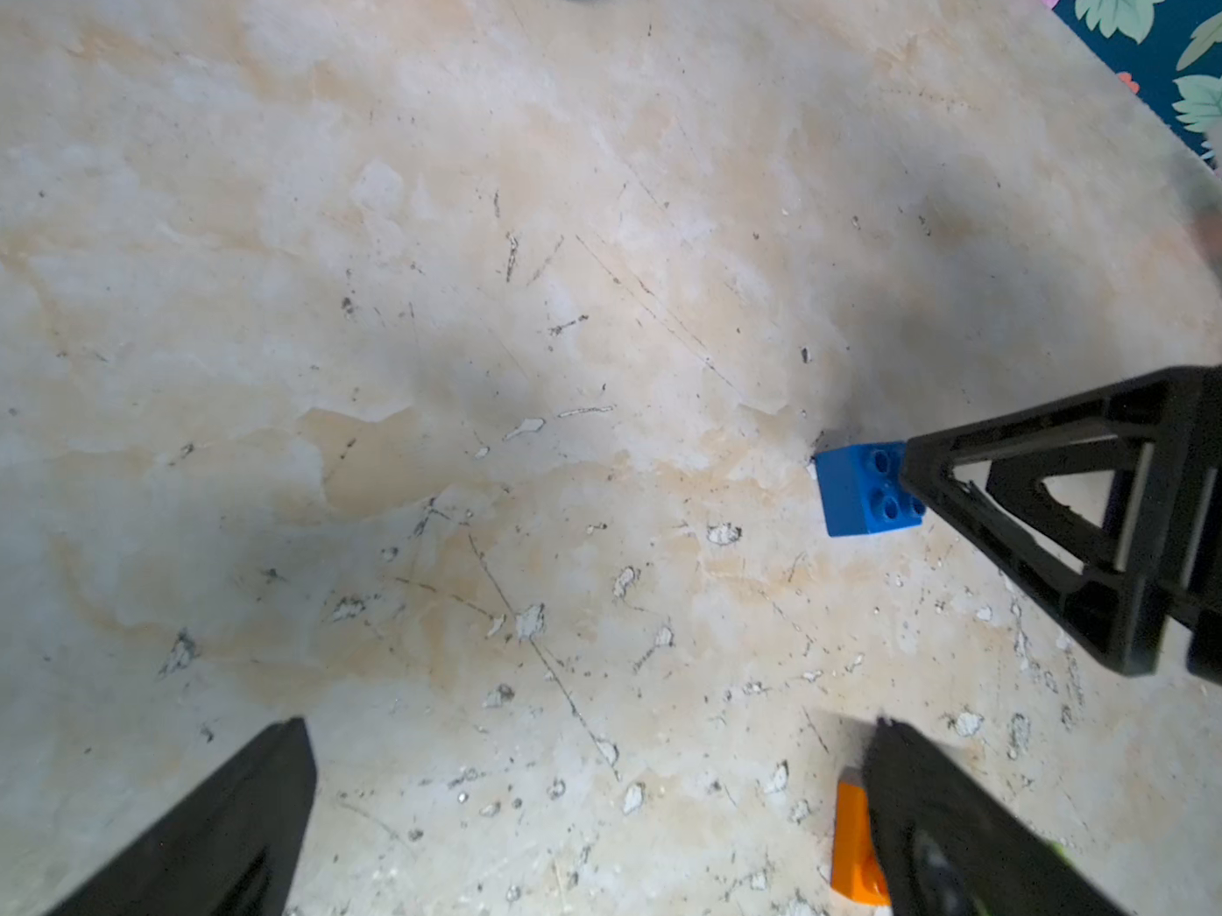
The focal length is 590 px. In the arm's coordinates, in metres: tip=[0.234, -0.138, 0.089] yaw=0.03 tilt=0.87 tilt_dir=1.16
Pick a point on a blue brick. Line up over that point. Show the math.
Blue brick: at (864, 501)
Where the gripper would land: (467, 693)
Offset right in the image ≈ 0.138 m
Offset up in the image ≈ 0.057 m
Image right, in the arm's axes = (cos(yaw), sin(yaw)) = (cos(0.03), sin(0.03)) = (1.000, 0.030)
Image up, in the arm's axes = (-sin(yaw), cos(yaw)) = (-0.030, 1.000)
Move = offset right * image right + offset up * image up = 0.138 * (1.000, 0.030) + 0.057 * (-0.030, 1.000) = (0.136, 0.061) m
Target = tip + move = (0.234, -0.138) + (0.136, 0.061) = (0.370, -0.077) m
Length of the move = sqrt(0.136^2 + 0.061^2) = 0.149 m
Lined up already (within 0.02 m)? 0.149 >= 0.02, so no
